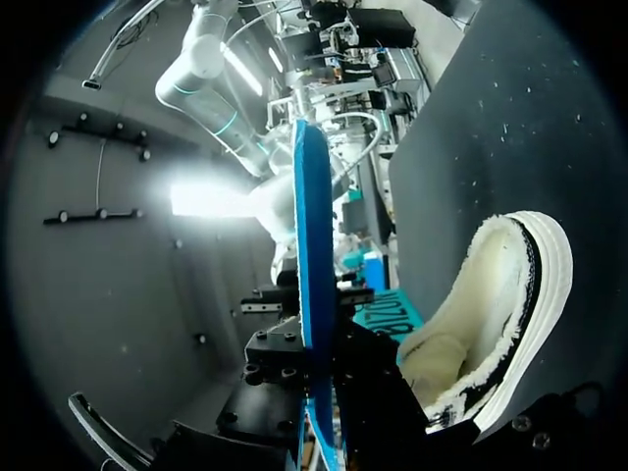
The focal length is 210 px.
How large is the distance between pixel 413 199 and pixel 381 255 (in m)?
0.97

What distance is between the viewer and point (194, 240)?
8.182 feet

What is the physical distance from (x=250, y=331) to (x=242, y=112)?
3.96 meters

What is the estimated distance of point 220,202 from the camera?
7.795ft

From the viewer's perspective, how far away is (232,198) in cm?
259.6

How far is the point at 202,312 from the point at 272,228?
2955 mm

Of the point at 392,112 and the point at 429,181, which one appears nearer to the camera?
the point at 429,181

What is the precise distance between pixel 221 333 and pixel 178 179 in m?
2.45

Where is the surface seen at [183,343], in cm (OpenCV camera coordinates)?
(-186.6, 140.5, 212.5)

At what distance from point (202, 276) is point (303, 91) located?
8.718ft

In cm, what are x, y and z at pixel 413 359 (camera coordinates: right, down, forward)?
(7.3, 9.2, 13.0)

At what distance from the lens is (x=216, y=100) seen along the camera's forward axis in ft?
1.35

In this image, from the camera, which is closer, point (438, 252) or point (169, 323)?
point (438, 252)

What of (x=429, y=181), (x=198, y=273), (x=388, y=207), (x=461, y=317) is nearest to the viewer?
(x=461, y=317)

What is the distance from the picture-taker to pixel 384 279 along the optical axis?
134.3 centimetres

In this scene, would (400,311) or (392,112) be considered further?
(392,112)

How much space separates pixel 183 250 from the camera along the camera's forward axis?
2309mm

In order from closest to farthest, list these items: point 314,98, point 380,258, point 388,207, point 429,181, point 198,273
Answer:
point 429,181
point 388,207
point 380,258
point 314,98
point 198,273

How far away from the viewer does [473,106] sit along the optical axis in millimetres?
122

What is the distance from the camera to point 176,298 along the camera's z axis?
213.1 centimetres

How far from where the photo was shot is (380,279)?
4.643 ft

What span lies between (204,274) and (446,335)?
123.21 inches

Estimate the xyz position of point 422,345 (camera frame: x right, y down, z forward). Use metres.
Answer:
(0.079, 0.080, 0.130)
